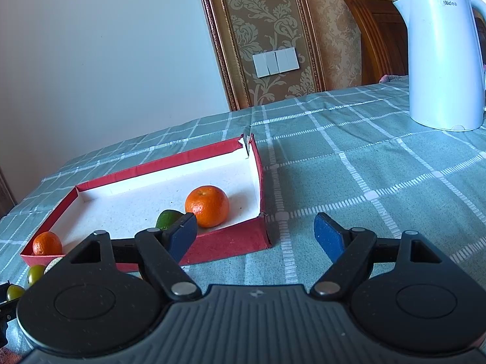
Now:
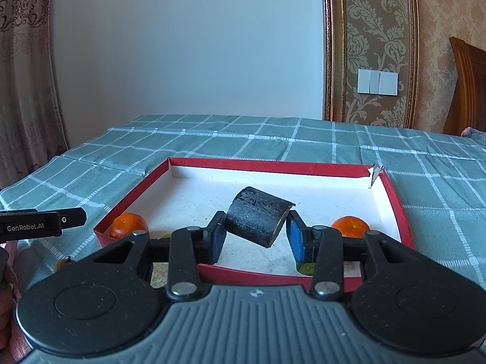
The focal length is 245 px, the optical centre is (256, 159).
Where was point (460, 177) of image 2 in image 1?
[360, 120]
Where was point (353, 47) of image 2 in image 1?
[242, 36]
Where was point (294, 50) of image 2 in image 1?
[187, 57]
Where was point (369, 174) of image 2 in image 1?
[241, 146]
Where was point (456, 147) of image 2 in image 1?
[361, 95]
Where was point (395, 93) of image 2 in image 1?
[296, 66]
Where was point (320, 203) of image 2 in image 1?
[195, 185]
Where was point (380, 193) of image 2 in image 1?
[252, 158]
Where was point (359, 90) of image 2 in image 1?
[258, 75]
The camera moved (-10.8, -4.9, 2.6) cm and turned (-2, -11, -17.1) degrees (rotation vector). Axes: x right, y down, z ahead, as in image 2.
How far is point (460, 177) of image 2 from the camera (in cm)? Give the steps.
Match in image 1: (360, 120)
Lens distortion: too large to triangulate
Depth by eye: about 33.9 cm
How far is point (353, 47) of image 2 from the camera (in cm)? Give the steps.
Match in image 1: (242, 36)
Lens distortion: too large to triangulate
Depth by eye: about 75.9 cm
